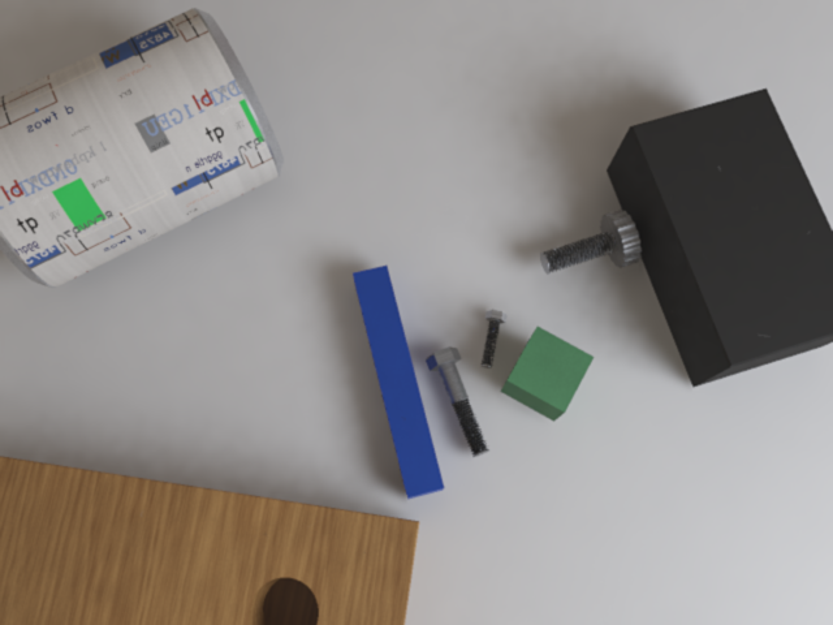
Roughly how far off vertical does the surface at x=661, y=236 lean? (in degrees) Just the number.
0
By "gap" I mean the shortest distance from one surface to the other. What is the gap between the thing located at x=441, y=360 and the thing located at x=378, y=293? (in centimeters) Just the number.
0.6
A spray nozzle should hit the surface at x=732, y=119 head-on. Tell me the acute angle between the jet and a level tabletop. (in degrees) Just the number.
90
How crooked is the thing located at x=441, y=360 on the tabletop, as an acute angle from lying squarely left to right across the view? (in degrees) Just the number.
69
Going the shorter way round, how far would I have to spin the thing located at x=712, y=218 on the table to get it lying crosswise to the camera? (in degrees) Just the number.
73
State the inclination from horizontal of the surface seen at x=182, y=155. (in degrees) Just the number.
49
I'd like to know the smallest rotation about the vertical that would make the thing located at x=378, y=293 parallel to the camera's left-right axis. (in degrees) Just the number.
76
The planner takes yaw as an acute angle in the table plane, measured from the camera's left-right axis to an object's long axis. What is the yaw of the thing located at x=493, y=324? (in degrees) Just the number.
78
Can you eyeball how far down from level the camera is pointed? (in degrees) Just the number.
75
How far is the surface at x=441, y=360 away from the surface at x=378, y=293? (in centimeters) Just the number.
3.8
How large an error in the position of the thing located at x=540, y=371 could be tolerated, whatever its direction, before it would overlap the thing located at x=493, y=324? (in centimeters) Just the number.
0.8
